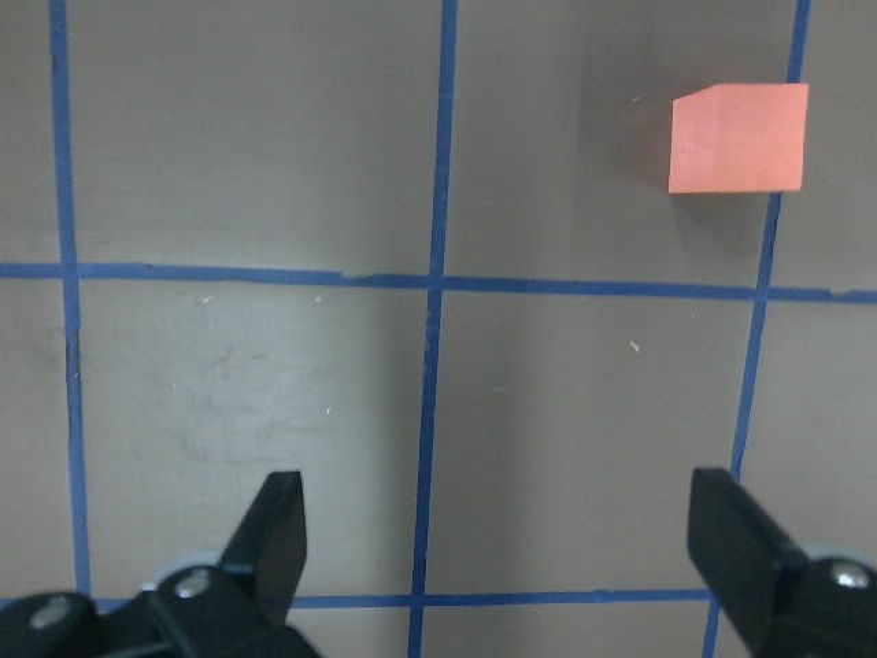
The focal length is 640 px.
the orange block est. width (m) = 0.080
